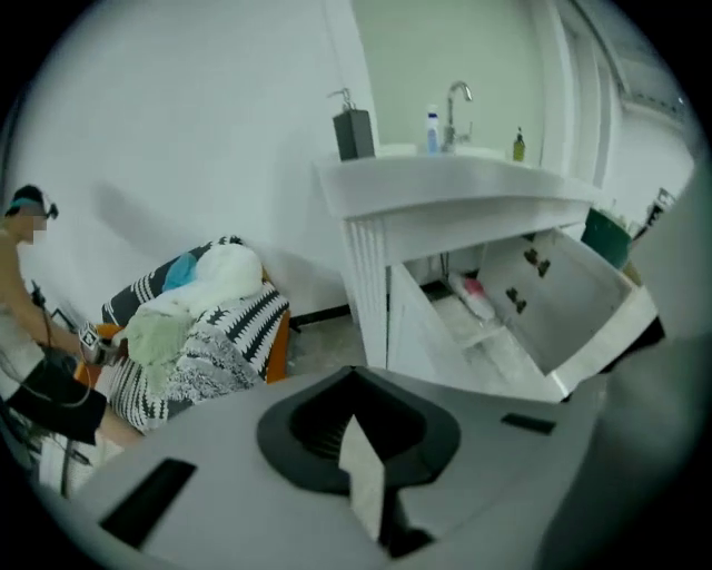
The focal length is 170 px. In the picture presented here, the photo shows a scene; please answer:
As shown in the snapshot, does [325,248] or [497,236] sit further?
[325,248]

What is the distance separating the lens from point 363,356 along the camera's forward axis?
2.688ft

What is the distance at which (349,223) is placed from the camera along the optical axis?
18.5cm

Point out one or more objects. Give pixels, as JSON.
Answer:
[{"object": "shelf", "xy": [473, 324]}]

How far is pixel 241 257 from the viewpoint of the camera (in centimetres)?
49.2

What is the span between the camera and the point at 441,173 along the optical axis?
148mm

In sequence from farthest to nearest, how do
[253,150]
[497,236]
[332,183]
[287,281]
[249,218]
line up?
[287,281] > [249,218] > [253,150] > [497,236] > [332,183]

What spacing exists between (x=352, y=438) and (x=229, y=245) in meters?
0.92

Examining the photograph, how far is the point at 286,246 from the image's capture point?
2.311 feet

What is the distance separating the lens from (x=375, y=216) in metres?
0.19

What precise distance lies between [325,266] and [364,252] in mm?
605

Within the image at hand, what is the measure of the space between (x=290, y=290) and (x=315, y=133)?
2.325 feet

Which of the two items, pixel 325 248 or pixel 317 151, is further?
pixel 325 248

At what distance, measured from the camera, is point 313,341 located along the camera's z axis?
0.93 meters

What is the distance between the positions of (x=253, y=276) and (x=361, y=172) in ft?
1.64

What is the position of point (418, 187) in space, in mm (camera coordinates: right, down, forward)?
(64, -99, 153)

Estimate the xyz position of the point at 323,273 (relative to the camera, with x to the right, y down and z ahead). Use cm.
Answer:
(-16.7, -5.3, 81.8)

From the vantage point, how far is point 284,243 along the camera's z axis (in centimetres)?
69.4
